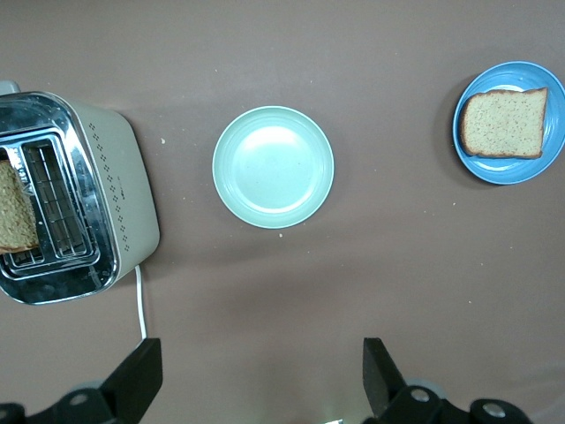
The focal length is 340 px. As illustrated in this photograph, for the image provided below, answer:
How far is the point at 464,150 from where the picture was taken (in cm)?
57.7

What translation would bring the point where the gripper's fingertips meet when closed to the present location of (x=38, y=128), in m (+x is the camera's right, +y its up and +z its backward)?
(-0.268, 0.161, -0.218)

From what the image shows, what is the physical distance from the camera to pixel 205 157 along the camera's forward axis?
0.576 m

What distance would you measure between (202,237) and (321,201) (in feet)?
0.708

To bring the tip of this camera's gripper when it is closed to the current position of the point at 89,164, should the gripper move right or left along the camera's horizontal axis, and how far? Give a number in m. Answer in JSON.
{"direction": "left", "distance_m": 0.219}

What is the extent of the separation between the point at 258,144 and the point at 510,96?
42.4cm

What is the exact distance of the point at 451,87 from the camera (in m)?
0.573

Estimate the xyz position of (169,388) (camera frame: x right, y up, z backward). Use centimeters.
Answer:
(-22.1, -32.8, -64.6)

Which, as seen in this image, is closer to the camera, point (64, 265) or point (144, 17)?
point (64, 265)

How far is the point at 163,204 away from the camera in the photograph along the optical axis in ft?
1.922

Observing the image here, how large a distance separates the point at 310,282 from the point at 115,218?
1.127ft

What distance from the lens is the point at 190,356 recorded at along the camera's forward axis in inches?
25.05

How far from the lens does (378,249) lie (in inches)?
24.24

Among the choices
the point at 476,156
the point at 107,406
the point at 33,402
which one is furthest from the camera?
the point at 33,402

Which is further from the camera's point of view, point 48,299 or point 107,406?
point 48,299

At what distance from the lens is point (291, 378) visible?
25.70 inches

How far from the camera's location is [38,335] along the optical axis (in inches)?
24.25

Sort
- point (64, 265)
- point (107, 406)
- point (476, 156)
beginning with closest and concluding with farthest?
1. point (107, 406)
2. point (64, 265)
3. point (476, 156)

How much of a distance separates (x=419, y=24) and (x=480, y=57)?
0.388ft

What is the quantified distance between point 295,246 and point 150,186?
0.269 meters

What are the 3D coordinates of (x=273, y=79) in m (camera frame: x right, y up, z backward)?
(-0.020, 0.223, -0.559)

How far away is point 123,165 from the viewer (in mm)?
480

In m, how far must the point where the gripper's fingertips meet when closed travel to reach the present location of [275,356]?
0.520

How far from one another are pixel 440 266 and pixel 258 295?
0.339m

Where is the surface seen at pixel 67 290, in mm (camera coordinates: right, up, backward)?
(-269, -92, -419)

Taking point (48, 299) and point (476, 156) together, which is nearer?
point (48, 299)

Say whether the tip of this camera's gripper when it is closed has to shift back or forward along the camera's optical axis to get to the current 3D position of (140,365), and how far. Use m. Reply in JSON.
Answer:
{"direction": "back", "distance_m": 0.035}
